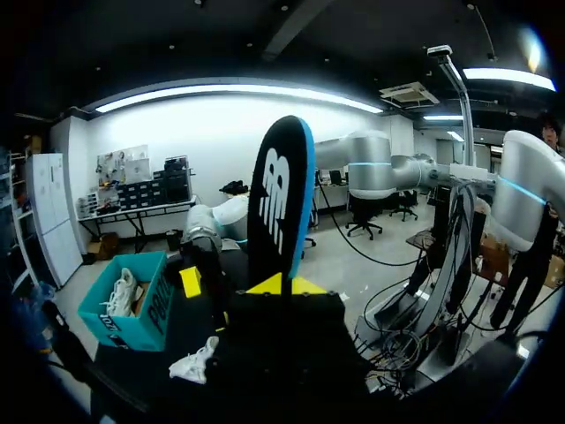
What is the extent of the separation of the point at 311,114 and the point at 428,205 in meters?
4.454

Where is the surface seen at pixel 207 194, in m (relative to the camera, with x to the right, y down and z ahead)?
(-1.409, -0.242, 3.143)

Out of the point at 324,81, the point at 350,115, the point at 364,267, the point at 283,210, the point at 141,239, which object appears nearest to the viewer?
the point at 283,210

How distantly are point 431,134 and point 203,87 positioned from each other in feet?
22.760

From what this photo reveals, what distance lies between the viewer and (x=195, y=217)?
0.421 metres

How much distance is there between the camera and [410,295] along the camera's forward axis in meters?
0.998

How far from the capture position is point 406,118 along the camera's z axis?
13.739 ft

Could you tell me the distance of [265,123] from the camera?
10.590 ft

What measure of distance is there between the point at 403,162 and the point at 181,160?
2.883 metres

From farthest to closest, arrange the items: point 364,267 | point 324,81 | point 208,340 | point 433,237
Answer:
1. point 324,81
2. point 364,267
3. point 433,237
4. point 208,340

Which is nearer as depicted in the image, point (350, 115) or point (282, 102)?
point (282, 102)

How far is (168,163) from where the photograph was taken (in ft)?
7.925

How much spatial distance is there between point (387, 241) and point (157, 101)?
472.7cm

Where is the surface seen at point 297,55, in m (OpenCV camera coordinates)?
(0.236, -3.072, 2.801)

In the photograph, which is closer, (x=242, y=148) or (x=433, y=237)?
(x=433, y=237)

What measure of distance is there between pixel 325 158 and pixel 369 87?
4596 millimetres

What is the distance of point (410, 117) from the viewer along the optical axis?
3993 mm

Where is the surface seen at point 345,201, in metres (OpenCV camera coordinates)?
(1.406, -0.149, 4.189)

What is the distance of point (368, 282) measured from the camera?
1742 millimetres

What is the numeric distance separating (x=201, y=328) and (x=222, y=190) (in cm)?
276.9

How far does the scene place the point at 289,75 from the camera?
2880mm

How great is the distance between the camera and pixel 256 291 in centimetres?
8.8

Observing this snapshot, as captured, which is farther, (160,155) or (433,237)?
(160,155)
